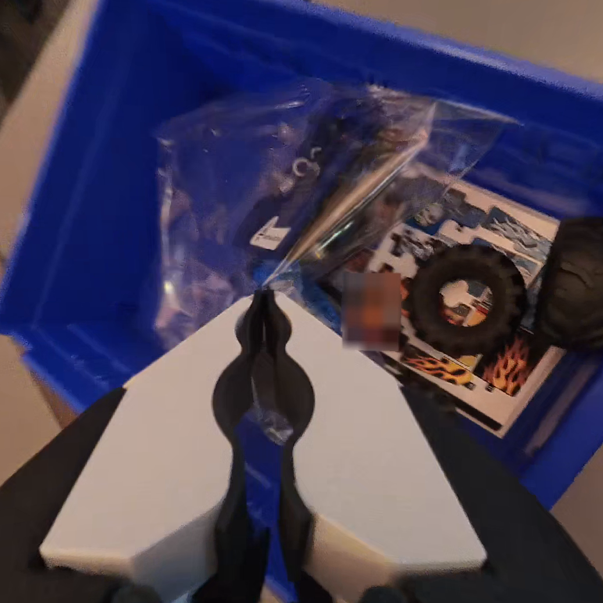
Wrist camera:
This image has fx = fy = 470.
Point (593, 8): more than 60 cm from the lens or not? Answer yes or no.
no
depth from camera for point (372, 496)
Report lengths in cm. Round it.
Somewhere near 7 cm.
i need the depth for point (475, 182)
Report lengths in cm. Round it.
About 26 cm.
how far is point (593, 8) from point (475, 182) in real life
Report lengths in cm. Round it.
About 9 cm apart.
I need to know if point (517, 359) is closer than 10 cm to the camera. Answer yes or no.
no
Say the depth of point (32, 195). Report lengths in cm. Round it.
Close to 25 cm.
